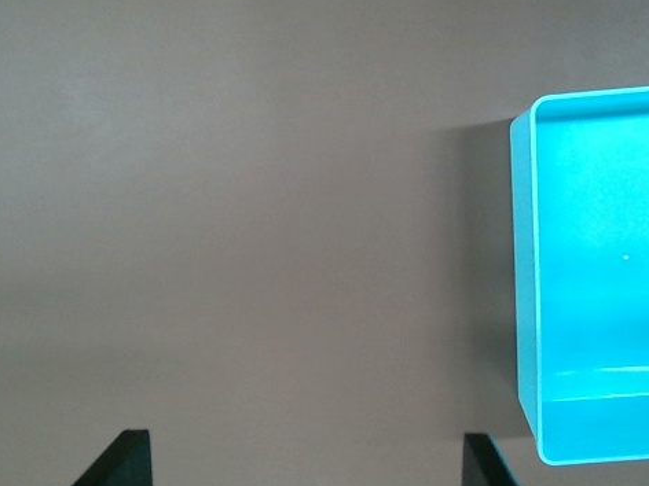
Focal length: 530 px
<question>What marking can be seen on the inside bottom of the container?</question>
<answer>A small pale dot</answer>
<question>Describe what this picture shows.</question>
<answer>An empty bright blue rectangular container sits partly in view at the right on a plain grey-brown surface, with two dark gripper fingers at the bottom edge.</answer>
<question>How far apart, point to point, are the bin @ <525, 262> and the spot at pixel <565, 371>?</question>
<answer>15.9 cm</answer>
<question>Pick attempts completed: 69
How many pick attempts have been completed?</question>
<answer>69 pick attempts have been completed.</answer>
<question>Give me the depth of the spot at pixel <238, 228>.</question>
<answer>53.5 cm</answer>
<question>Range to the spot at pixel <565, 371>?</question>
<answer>53.8 cm</answer>
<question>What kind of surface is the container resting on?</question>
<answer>It is resting on a plain, smooth grey-brown surface.</answer>
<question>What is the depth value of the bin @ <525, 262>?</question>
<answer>45.8 cm</answer>
